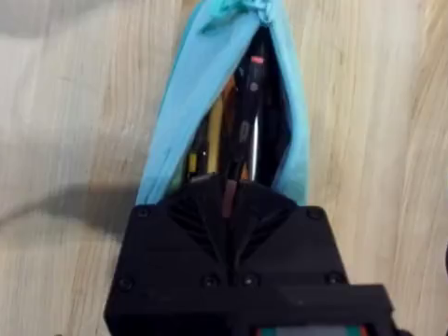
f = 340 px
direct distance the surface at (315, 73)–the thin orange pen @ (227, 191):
17 centimeters.
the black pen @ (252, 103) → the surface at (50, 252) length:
18 centimeters.
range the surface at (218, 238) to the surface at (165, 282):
3 centimeters.
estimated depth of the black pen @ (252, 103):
19 centimeters.
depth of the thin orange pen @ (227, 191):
18 centimeters.
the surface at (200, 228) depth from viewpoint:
15 centimeters.
